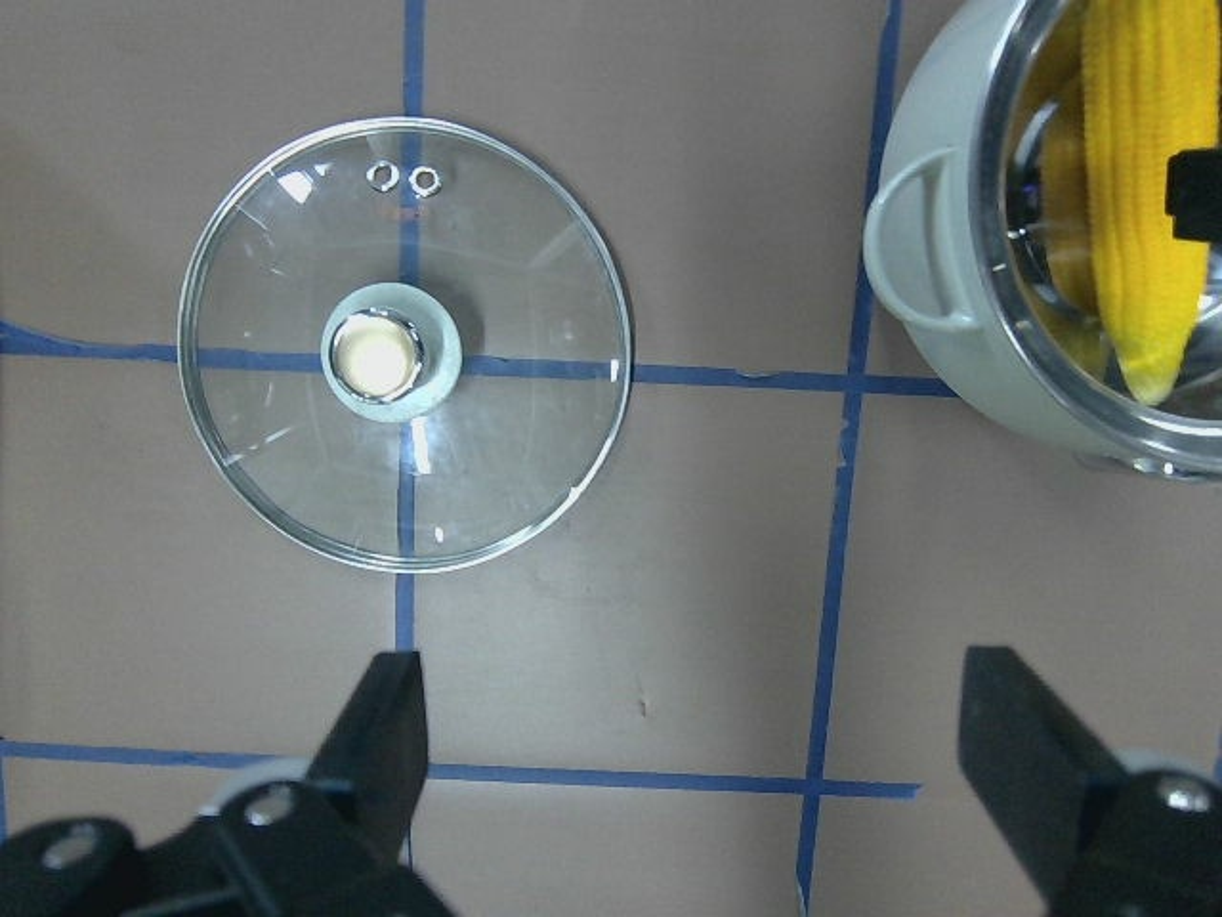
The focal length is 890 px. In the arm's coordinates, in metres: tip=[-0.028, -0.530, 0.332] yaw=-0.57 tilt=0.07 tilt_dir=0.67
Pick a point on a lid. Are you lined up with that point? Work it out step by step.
Lid: pixel (405, 342)
Going straight down, the gripper lands at: (648, 441)
Offset right in the picture ≈ -0.113 m
Offset up in the picture ≈ 0.056 m
Picture right, in the arm's axes = (cos(yaw), sin(yaw)) = (cos(-0.57), sin(-0.57)) = (0.842, -0.540)
Picture up, in the arm's axes = (-sin(yaw), cos(yaw)) = (0.540, 0.842)
Move = offset right * picture right + offset up * picture up = -0.113 * (0.842, -0.540) + 0.056 * (0.540, 0.842) = (-0.065, 0.108) m
Goal = tip + move = (-0.028, -0.530) + (-0.065, 0.108) = (-0.093, -0.422) m
Length of the move = sqrt((-0.065)^2 + 0.108^2) = 0.126 m
Lined up (within 0.02 m)? 0.126 >= 0.02, so no
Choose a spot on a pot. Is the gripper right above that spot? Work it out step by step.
Pot: pixel (957, 258)
Going straight down, the gripper lands at: (648, 441)
Offset right in the picture ≈ 0.118 m
Offset up in the picture ≈ 0.086 m
Picture right, in the arm's axes = (cos(yaw), sin(yaw)) = (cos(-0.57), sin(-0.57)) = (0.842, -0.540)
Picture up, in the arm's axes = (-sin(yaw), cos(yaw)) = (0.540, 0.842)
Move = offset right * picture right + offset up * picture up = 0.118 * (0.842, -0.540) + 0.086 * (0.540, 0.842) = (0.146, 0.009) m
Goal = tip + move = (-0.028, -0.530) + (0.146, 0.009) = (0.118, -0.521) m
Length of the move = sqrt(0.146^2 + 0.009^2) = 0.146 m
Lined up (within 0.02 m)? 0.146 >= 0.02, so no
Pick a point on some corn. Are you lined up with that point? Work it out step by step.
Corn: pixel (1148, 48)
Going straight down, the gripper lands at: (648, 441)
Offset right in the picture ≈ 0.199 m
Offset up in the picture ≈ 0.170 m
Picture right, in the arm's axes = (cos(yaw), sin(yaw)) = (cos(-0.57), sin(-0.57)) = (0.842, -0.540)
Picture up, in the arm's axes = (-sin(yaw), cos(yaw)) = (0.540, 0.842)
Move = offset right * picture right + offset up * picture up = 0.199 * (0.842, -0.540) + 0.170 * (0.540, 0.842) = (0.259, 0.036) m
Goal = tip + move = (-0.028, -0.530) + (0.259, 0.036) = (0.231, -0.494) m
Length of the move = sqrt(0.259^2 + 0.036^2) = 0.261 m
Lined up (within 0.02 m)? 0.261 >= 0.02, so no
